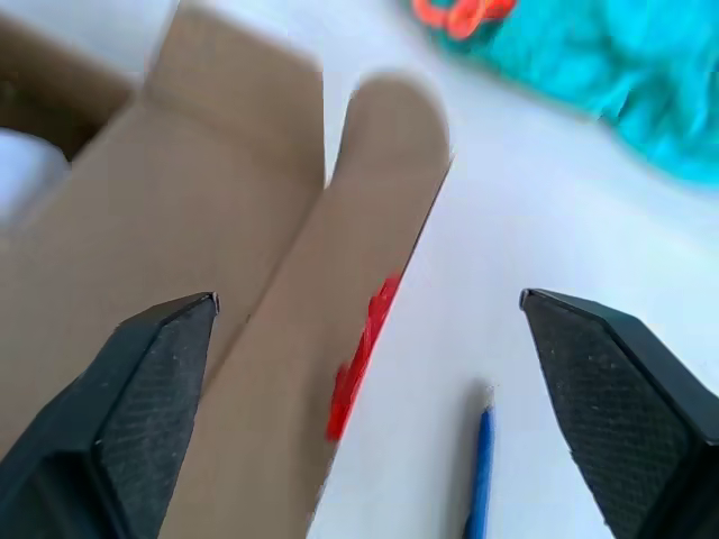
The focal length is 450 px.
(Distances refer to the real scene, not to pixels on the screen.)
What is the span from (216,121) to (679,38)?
0.342m

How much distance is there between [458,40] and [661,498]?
1.069ft

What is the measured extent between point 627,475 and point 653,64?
0.374 m

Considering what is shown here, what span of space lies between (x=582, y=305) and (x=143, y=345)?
77 millimetres

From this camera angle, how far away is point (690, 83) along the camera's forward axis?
1.067 feet

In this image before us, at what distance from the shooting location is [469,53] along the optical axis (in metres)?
0.319

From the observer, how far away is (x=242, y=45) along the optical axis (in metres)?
0.179

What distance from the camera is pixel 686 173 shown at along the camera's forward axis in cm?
34.2

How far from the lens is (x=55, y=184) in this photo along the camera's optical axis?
188mm

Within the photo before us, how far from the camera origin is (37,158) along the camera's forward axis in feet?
0.610

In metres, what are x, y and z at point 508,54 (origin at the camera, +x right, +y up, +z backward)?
(0.112, 0.154, -0.314)

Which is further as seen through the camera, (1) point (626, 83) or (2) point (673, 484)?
(1) point (626, 83)

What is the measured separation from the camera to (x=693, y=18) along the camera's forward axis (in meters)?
0.319

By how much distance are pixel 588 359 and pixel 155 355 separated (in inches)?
2.85

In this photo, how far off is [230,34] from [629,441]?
0.187 metres

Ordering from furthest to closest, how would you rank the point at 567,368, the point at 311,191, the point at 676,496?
the point at 311,191
the point at 567,368
the point at 676,496

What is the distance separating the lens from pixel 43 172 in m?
0.187

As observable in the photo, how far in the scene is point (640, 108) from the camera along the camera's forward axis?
34.3cm

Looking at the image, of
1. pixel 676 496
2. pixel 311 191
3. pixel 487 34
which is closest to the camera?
pixel 676 496

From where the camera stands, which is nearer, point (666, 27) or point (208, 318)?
point (208, 318)

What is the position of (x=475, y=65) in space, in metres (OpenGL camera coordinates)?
(0.097, 0.160, -0.346)

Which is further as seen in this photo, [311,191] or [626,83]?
[626,83]

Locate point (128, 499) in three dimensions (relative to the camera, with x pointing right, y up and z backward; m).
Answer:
(-0.031, -0.032, -0.061)
